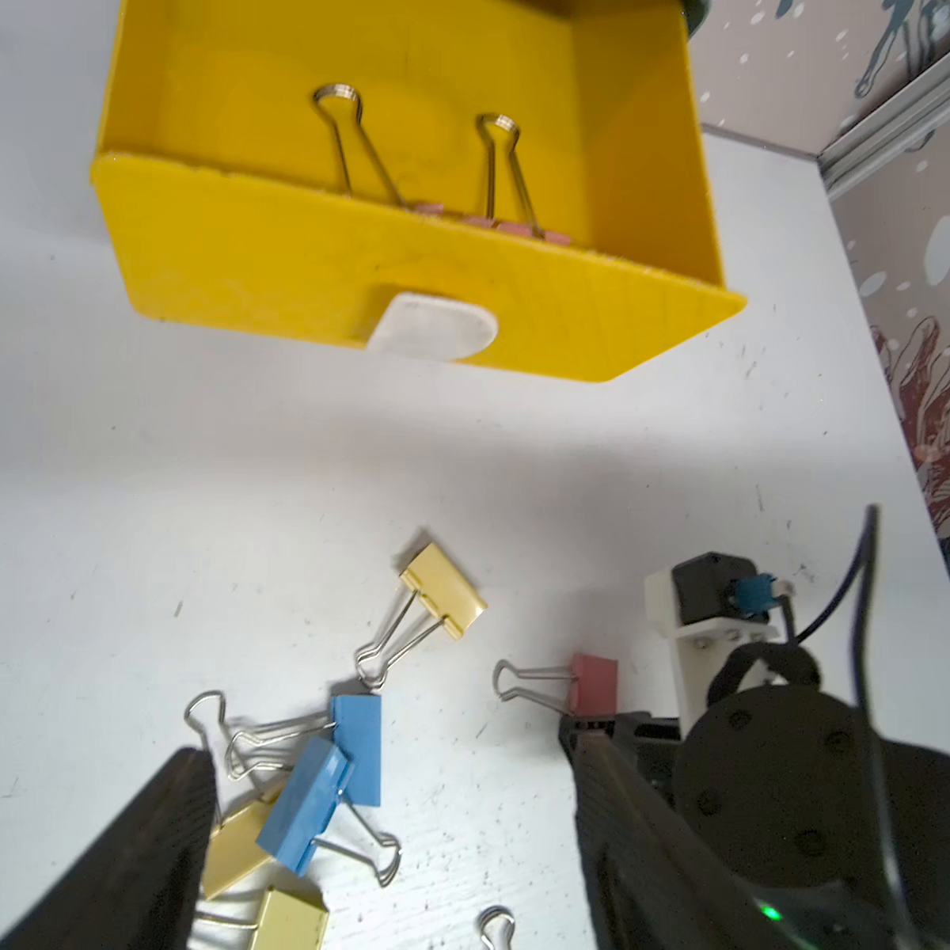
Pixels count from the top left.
The axial distance from the jaws to the blue clip located at (x=297, y=822) is 89mm.
The left/right gap between the gripper fingers and the blue clip located at (x=297, y=822) measures 46mm to the left.
In the eye-in-hand camera, the up/down gap between the gripper's aim and the blue clip located at (x=297, y=822) is 165mm down.
